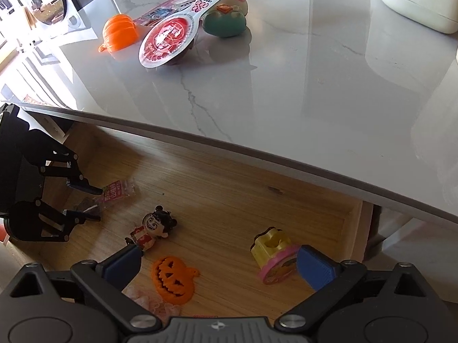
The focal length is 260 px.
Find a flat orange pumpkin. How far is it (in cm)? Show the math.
Pixel: (172, 279)
Endpoints: (151, 272), (195, 288)
Apparent size = √((195 − 151)² + (288 − 272)²) = 47 px
Real size ≈ 4.9 cm
Depth = focal length × real size ÷ apparent size = 260 × 4.9 ÷ 47 = 27.1 cm
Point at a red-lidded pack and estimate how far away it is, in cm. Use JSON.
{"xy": [174, 37], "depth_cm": 16.5}
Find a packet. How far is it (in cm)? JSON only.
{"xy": [116, 190], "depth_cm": 33.5}
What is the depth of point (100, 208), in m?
0.331
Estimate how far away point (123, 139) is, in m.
0.335
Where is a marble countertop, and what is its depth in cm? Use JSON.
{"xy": [316, 93], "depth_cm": 14.1}
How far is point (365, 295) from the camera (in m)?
0.072
